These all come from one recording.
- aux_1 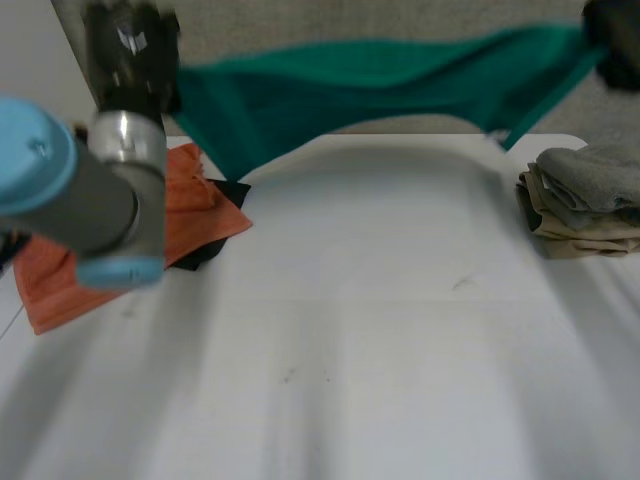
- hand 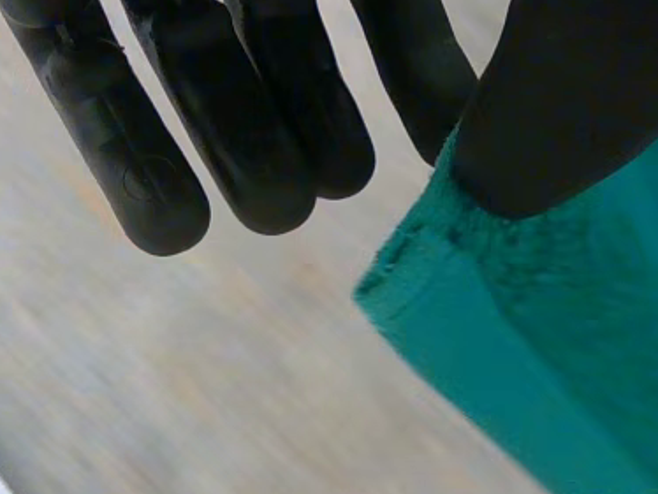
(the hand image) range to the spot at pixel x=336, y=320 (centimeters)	59.1
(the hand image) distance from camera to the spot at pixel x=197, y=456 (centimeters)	59.6
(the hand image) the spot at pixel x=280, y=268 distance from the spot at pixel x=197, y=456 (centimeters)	17.6
